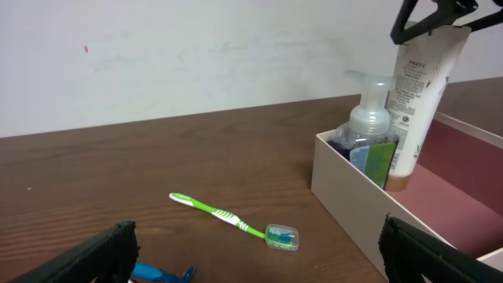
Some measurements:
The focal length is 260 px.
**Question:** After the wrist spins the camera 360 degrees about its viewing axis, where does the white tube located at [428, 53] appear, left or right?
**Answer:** right

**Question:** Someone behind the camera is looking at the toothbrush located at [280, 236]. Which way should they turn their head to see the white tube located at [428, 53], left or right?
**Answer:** right

